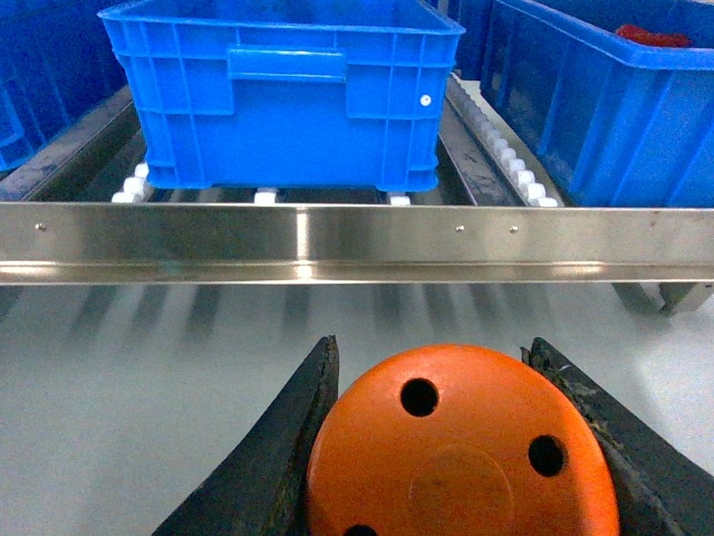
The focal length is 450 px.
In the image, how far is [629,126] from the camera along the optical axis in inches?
17.42

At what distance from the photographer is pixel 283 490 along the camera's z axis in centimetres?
6.2

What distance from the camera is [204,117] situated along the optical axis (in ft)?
1.426

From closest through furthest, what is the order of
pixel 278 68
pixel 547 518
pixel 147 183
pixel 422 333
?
pixel 547 518, pixel 278 68, pixel 147 183, pixel 422 333

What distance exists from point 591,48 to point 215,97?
1.283 feet

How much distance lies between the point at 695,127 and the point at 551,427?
517mm

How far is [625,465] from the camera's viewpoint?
64mm

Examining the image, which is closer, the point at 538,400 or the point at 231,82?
the point at 538,400

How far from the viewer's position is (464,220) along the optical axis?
0.456m

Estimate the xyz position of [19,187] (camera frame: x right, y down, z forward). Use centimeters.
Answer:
(-34.5, -9.1, 44.4)

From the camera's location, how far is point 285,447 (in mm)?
67

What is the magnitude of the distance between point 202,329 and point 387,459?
80.9 centimetres

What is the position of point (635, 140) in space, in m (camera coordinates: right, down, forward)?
(0.277, -0.140, 0.452)

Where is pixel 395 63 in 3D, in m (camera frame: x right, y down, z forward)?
(0.029, -0.200, 0.413)

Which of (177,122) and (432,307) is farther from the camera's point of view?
(432,307)

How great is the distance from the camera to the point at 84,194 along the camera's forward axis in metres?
0.548

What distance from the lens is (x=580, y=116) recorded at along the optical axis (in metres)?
0.501

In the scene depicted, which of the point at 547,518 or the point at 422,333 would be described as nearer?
the point at 547,518

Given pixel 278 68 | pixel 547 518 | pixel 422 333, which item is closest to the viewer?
pixel 547 518

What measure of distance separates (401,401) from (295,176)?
1.438 ft

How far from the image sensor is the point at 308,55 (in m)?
0.394

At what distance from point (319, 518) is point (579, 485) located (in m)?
0.038
